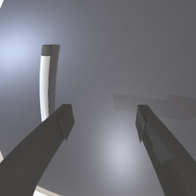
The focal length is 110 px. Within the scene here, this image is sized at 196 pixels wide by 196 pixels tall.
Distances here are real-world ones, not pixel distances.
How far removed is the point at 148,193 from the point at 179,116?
375 mm

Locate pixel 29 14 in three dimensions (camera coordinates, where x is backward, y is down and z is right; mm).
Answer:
(-116, -120, -105)

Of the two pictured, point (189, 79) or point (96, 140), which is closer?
point (189, 79)

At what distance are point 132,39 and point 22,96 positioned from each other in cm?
19.2

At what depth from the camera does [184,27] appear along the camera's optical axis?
99 millimetres

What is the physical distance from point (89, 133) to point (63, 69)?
0.360 feet

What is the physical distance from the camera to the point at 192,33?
0.099m

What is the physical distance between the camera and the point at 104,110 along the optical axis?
0.536 feet

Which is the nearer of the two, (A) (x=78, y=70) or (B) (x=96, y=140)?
(A) (x=78, y=70)

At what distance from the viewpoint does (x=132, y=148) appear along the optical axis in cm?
19.2

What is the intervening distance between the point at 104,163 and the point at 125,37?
23.4 centimetres

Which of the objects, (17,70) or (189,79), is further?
(17,70)

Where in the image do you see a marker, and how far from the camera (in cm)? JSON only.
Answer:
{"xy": [44, 80], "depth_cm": 14.3}

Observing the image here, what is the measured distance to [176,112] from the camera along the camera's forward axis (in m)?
0.150

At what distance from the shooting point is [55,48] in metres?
0.135

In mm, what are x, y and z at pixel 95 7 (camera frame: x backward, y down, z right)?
(-108, -109, -7)

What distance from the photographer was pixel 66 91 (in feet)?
0.519

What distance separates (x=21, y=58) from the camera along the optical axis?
145 mm
